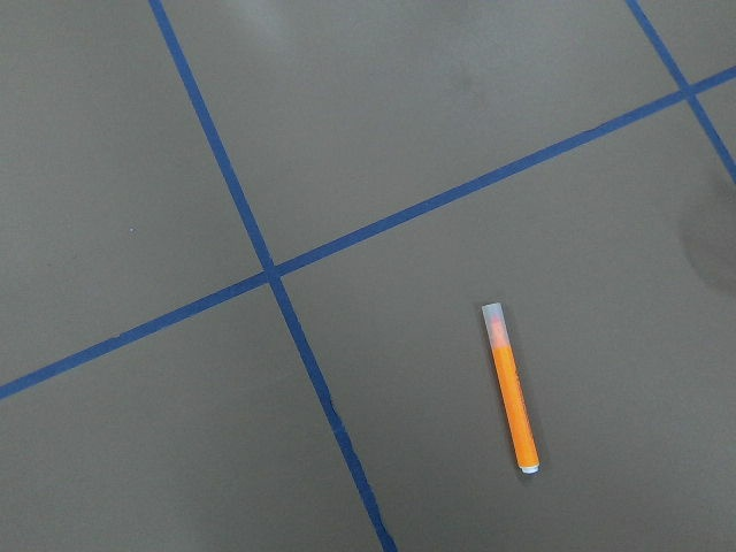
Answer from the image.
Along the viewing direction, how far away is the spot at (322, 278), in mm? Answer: 443 millimeters
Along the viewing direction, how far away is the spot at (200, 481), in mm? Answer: 417 millimeters
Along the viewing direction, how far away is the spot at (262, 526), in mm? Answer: 412 millimeters
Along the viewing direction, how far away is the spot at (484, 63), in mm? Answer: 476 millimeters
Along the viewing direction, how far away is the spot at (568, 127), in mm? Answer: 468 millimeters
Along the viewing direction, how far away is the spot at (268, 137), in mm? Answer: 462 millimeters
